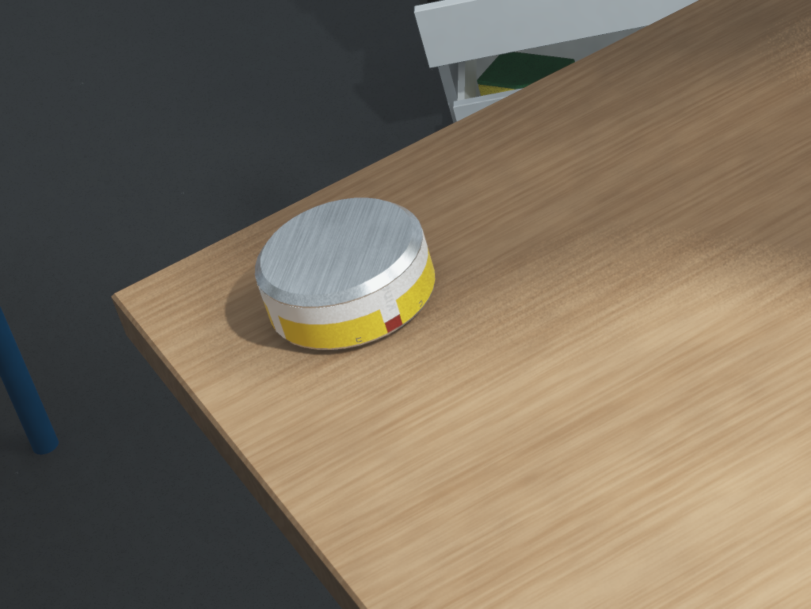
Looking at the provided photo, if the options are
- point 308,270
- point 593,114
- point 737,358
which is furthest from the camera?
point 593,114

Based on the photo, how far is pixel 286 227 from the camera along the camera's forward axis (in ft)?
4.02

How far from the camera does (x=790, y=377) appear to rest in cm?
109.8

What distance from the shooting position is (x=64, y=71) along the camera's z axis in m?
3.18

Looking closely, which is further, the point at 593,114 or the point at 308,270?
the point at 593,114

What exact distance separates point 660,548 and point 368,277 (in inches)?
8.72

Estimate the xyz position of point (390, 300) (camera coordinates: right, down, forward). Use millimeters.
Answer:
(-7, -2, 1180)

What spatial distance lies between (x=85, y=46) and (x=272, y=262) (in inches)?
81.62

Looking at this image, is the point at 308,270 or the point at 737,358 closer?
the point at 737,358

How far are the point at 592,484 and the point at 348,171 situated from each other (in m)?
1.78

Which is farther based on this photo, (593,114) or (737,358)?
(593,114)

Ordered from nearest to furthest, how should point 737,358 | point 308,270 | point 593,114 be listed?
point 737,358 < point 308,270 < point 593,114

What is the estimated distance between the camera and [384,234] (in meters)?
1.20

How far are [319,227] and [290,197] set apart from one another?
1.61 metres

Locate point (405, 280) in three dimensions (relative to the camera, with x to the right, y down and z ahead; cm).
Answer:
(0.0, -1.2, 118.2)

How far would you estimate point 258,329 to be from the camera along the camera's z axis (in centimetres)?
122.4

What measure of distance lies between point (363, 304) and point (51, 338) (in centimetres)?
158.6

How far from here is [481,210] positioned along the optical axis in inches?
49.54

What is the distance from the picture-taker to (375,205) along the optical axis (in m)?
1.22

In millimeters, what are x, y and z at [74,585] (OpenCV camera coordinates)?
(-320, 271, 2378)

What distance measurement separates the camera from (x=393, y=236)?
119.7 cm

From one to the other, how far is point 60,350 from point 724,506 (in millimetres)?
1729

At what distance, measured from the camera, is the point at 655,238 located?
120.4cm
